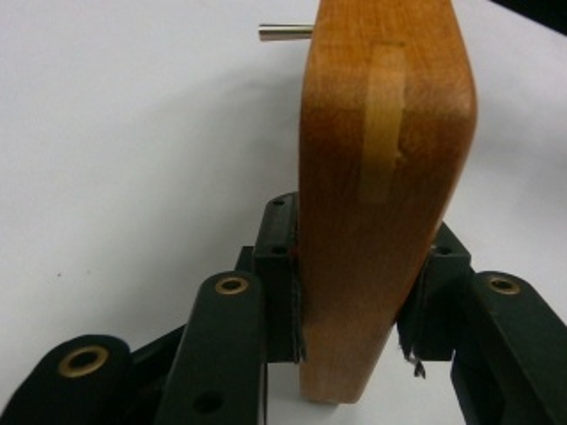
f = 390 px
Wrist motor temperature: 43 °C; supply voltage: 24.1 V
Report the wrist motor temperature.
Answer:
43 °C
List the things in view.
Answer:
A brown wooden object, a small metal pin, black gripper jaws with brass-coloured rings, and a pale surface.
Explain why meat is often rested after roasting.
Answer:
Resting lets the juices settle back through the meat, so less runs out when it is carved.
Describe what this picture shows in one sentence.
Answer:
A black gripper holds a polished brown wooden object with a lighter strip on its edge and a metal pin sticking out of its side, above a pale surface.
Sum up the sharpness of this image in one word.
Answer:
Soft
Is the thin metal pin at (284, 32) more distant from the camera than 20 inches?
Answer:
Nope.
